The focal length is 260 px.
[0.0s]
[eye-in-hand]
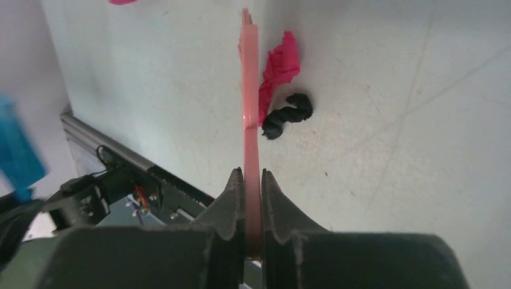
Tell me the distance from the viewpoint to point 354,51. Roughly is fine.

approximately 0.22 metres

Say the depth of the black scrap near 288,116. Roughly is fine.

approximately 0.26 metres

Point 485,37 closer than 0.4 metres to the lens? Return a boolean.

true

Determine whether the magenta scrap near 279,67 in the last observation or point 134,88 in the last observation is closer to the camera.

the magenta scrap near 279,67 in the last observation

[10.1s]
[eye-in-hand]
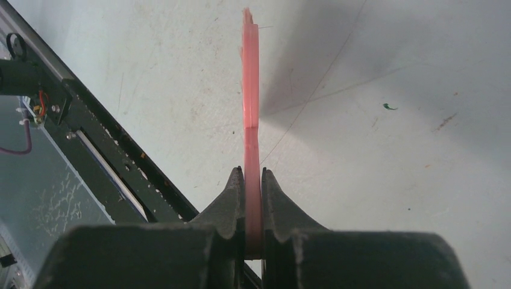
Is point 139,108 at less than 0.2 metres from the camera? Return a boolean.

false

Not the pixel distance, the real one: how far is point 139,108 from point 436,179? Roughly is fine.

approximately 0.38 metres

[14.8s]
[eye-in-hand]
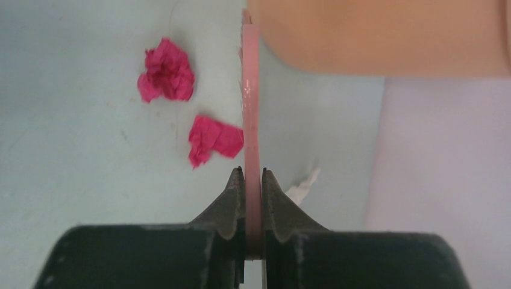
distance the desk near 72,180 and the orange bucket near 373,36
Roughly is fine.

approximately 0.28 metres

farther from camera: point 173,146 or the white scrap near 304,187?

the white scrap near 304,187

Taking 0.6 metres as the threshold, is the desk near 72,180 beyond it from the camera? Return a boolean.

false

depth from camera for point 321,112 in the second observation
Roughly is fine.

approximately 0.27 metres

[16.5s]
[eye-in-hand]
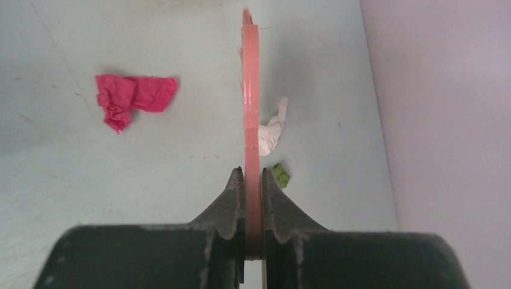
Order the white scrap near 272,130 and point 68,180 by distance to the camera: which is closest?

point 68,180

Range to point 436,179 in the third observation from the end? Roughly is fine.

approximately 0.23 metres

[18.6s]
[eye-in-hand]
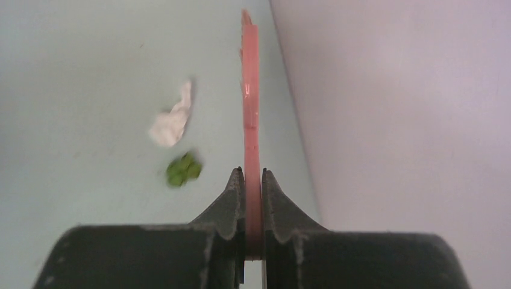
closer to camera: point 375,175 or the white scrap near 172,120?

the white scrap near 172,120

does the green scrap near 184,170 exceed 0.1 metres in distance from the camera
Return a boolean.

true

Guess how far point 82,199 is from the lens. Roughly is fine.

approximately 0.26 metres

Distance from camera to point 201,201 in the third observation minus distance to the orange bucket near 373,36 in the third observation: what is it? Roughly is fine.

approximately 0.11 metres

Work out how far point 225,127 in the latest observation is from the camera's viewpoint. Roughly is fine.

approximately 0.36 metres

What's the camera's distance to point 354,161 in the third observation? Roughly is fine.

approximately 0.47 metres

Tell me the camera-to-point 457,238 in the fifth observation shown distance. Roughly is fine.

approximately 0.33 metres

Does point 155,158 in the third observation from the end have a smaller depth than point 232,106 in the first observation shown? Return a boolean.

true

